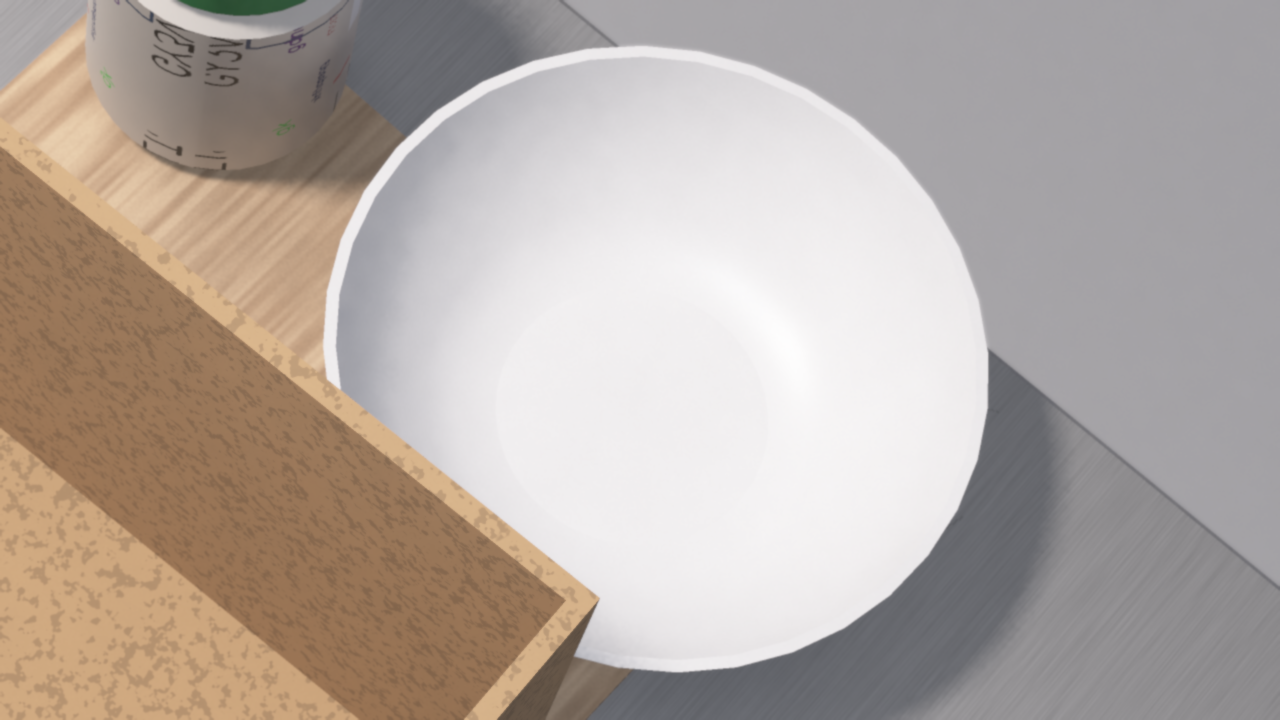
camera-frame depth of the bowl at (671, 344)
107.0 cm
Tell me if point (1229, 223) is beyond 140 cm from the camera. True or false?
true
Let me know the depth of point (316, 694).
102.4 cm
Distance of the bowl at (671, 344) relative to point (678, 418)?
2.0 cm
